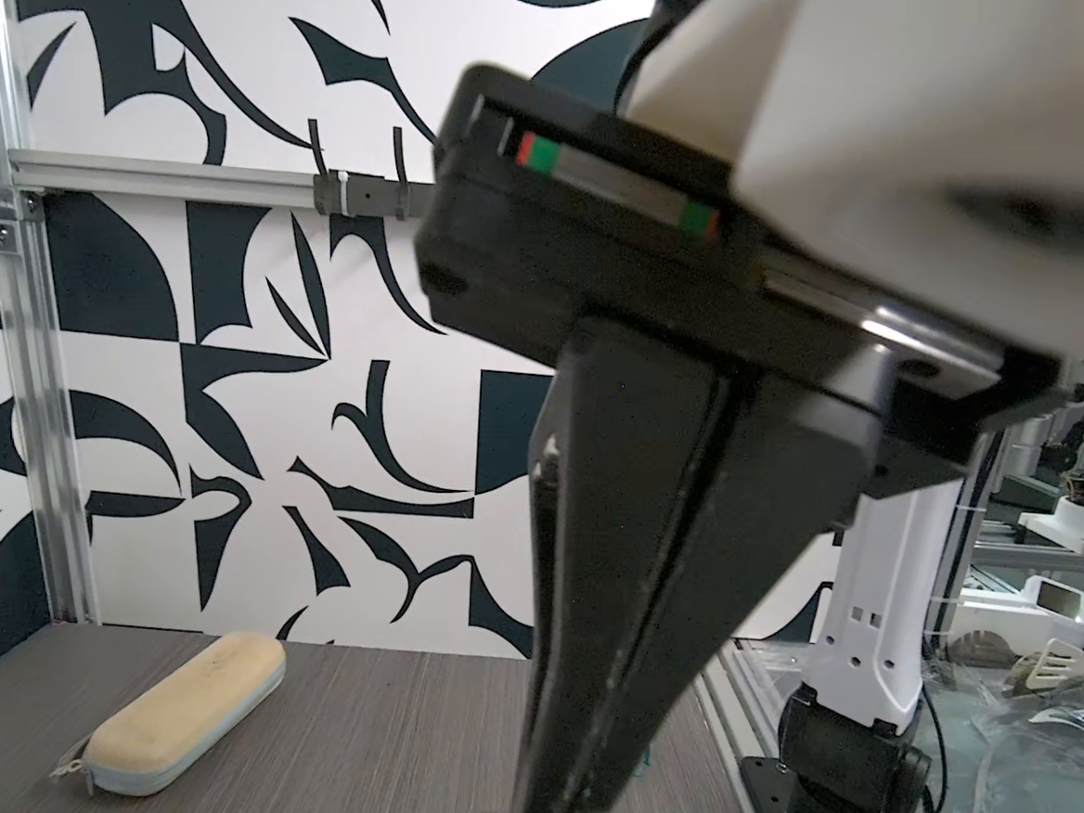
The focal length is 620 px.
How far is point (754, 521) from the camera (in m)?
0.09
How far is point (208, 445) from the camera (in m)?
0.71
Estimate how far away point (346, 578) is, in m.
0.75
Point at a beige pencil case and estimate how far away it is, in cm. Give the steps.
Position in the image: (161, 732)
Endpoints: (151, 689), (202, 753)
Span in the image = sqrt((202 - 151)^2 + (753 - 689)^2) = 82 px
True span ≈ 7.0 cm
Depth = focal length * true span / span in the image = 620 * 7.0 / 82 = 52.9 cm
